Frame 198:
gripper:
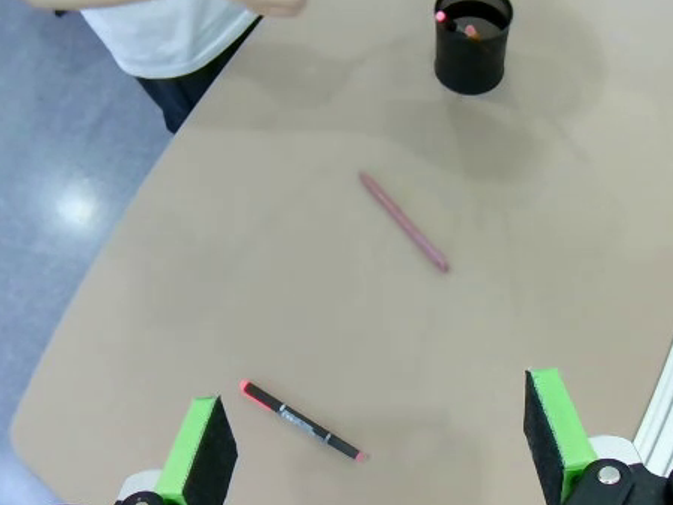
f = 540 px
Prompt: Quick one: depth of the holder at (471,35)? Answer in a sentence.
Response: The holder at (471,35) sits 54.6 cm from the camera.

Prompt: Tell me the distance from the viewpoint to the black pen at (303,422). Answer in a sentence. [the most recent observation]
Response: The black pen at (303,422) has a depth from the camera of 50.3 cm.

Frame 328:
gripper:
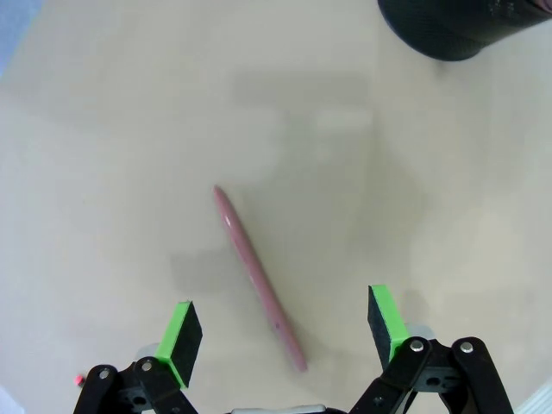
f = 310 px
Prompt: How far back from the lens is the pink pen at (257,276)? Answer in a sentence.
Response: The pink pen at (257,276) has a depth from the camera of 19.7 cm.

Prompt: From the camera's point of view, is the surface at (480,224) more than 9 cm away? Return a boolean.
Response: true

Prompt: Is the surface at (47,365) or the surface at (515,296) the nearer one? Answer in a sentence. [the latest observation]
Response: Of the surface at (47,365) and the surface at (515,296), the one in front from the camera's view is the surface at (515,296).

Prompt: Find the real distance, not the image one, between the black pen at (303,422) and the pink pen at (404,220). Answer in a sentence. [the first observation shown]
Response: The segment joining the black pen at (303,422) and the pink pen at (404,220) has a length of 22.7 cm.

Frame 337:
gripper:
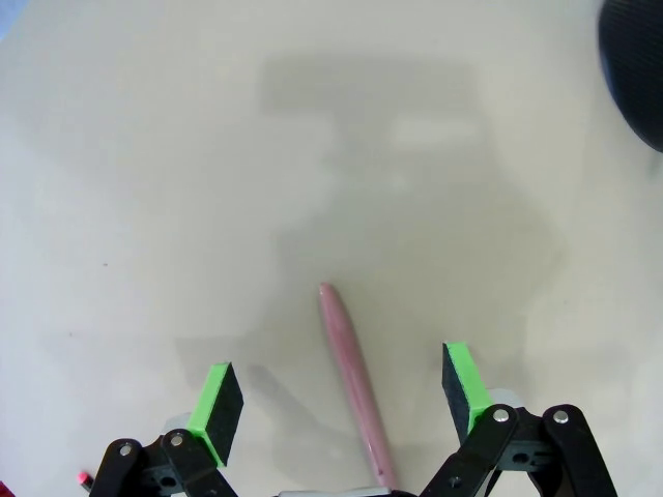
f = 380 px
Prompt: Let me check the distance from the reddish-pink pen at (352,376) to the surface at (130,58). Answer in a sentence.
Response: The real-world distance between the reddish-pink pen at (352,376) and the surface at (130,58) is approximately 17.1 cm.

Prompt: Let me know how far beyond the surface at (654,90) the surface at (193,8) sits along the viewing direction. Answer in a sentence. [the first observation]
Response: The surface at (193,8) is farther from the camera than the surface at (654,90) by 17.4 cm.

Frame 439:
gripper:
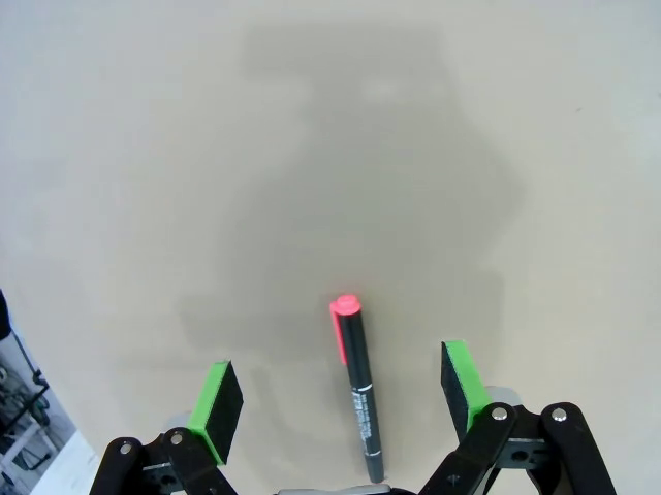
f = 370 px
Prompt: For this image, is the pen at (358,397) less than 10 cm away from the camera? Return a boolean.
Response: false

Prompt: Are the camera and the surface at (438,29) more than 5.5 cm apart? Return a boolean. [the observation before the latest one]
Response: true

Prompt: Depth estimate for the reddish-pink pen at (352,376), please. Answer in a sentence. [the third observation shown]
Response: The reddish-pink pen at (352,376) sits 15.6 cm from the camera.

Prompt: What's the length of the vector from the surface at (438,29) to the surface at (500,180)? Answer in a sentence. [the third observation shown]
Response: The surface at (438,29) and the surface at (500,180) sit about 6.2 cm from each other.

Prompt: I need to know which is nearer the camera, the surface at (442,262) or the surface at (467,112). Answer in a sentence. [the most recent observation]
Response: From the camera's viewpoint, the closer of the surface at (442,262) and the surface at (467,112) is the surface at (467,112).

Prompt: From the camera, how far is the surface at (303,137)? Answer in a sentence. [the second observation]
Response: Seen from the camera, the surface at (303,137) lies at a depth of 17.9 cm.

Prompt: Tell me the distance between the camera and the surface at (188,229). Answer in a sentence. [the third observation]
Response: The distance between the lens and the surface at (188,229) is 15.0 cm.

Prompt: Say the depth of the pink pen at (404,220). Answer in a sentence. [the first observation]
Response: The depth of the pink pen at (404,220) is 55.4 cm.

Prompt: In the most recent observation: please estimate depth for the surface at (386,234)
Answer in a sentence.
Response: The camera is separated from the surface at (386,234) by 15.8 cm.

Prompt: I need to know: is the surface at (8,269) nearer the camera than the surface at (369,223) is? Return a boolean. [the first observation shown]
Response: false

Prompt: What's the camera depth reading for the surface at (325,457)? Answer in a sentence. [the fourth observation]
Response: Looking through the camera, the surface at (325,457) is about 21.0 cm away.

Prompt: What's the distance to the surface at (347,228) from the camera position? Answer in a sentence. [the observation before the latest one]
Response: Measured from the camera, the surface at (347,228) is 14.3 cm away.

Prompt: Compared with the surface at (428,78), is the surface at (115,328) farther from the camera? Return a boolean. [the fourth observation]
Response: true

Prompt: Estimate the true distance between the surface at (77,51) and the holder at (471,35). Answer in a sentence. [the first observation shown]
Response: The actual distance between the surface at (77,51) and the holder at (471,35) is close to 209.1 cm.

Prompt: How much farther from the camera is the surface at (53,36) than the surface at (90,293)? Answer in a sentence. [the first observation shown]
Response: Behind the surface at (90,293), at a greater camera distance, sits the surface at (53,36), by 154.4 cm.

